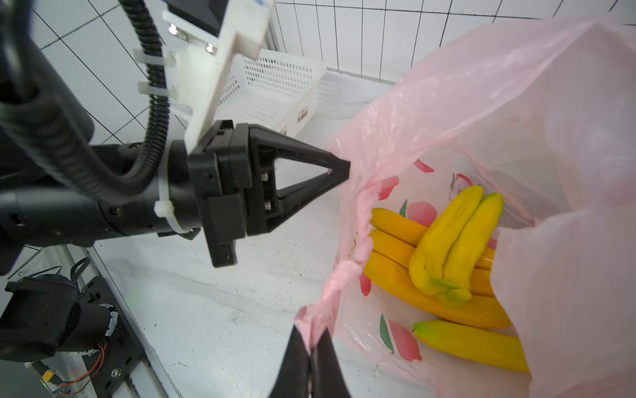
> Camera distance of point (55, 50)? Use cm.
Approx. 40.9 centimetres.
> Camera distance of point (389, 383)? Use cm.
Approx. 27.2 centimetres.
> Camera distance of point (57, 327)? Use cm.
Approx. 28.6 centimetres.
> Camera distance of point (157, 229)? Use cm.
Approx. 14.3 centimetres.
